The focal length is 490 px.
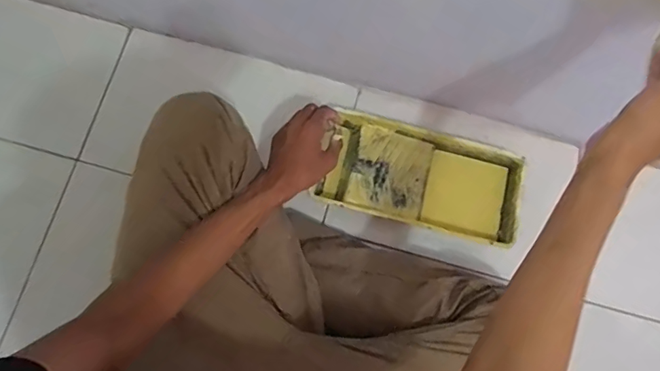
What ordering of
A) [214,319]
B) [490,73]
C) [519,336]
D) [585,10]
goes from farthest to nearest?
[490,73]
[214,319]
[585,10]
[519,336]

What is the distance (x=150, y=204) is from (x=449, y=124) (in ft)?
1.732

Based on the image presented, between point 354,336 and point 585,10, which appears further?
point 354,336

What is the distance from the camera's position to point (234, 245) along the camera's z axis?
585 mm

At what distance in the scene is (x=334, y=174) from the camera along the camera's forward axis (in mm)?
808

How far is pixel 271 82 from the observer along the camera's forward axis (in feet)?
2.841

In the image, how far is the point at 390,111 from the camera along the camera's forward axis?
2.875 feet

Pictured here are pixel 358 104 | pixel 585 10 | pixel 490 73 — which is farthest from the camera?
pixel 358 104

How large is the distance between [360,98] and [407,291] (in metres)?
0.353

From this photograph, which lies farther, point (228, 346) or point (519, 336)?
point (228, 346)

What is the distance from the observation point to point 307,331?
66.1 cm

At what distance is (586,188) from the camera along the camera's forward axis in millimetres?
405

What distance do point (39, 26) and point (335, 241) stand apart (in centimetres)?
63.0

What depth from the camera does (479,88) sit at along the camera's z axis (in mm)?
750

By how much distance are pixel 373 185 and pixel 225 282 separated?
0.279 metres

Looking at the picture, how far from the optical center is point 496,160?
0.797 meters

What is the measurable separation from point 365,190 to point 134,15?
47.2 cm

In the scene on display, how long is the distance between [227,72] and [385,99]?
283 millimetres

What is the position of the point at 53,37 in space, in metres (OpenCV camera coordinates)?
(-0.480, -0.257, 0.855)

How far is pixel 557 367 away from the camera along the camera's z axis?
38.7 cm

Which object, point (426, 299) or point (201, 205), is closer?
point (201, 205)

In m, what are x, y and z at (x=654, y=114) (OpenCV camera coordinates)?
(0.260, -0.057, 0.394)

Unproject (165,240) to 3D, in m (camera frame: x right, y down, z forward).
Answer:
(-0.199, 0.066, 0.597)
